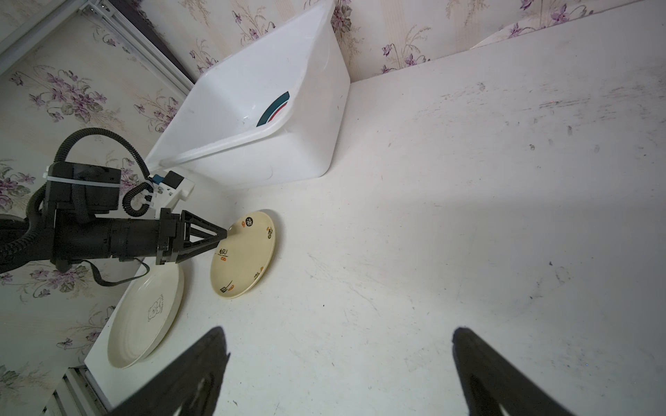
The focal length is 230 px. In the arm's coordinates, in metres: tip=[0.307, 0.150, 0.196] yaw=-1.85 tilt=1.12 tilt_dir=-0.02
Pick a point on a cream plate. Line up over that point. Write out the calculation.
Cream plate: at (244, 253)
Spot straight below the gripper: (424, 361)
Gap right in the image ≈ -0.291 m
Gap up in the image ≈ 0.162 m
Image right, in the arm's axes = (cos(yaw), sin(yaw)) = (cos(-1.85), sin(-1.85)) = (-0.276, -0.961)
Image up, in the arm's axes = (-sin(yaw), cos(yaw)) = (0.961, -0.276)
Move = gap right * image right + gap up * image up = -0.291 * (-0.276, -0.961) + 0.162 * (0.961, -0.276) = (0.236, 0.235) m
Goal = tip + move = (0.307, 0.150) + (0.236, 0.235) = (0.543, 0.385) m
Length of the move = sqrt(0.236^2 + 0.235^2) = 0.333 m
Lined up before the move (within 0.02 m)? 0.333 >= 0.02, so no
